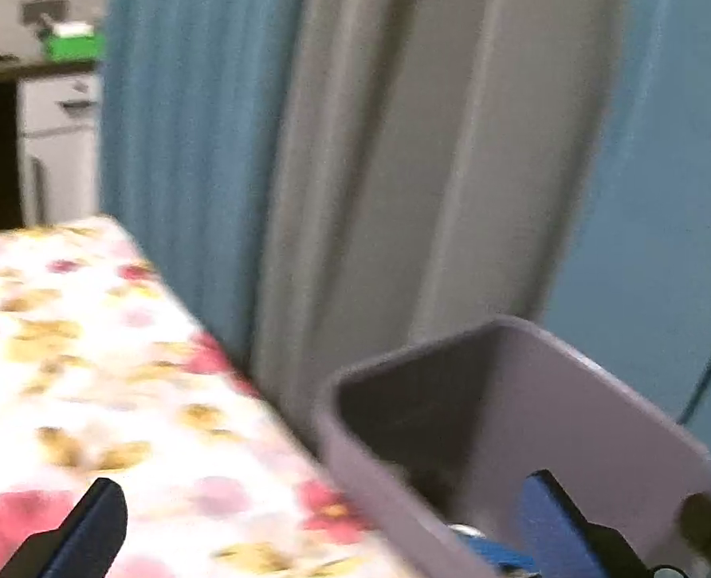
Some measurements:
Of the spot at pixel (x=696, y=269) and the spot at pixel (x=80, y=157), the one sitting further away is the spot at pixel (x=80, y=157).
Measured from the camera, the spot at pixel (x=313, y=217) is 45.4 centimeters away.
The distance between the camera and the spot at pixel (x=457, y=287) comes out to 40.6 centimeters.
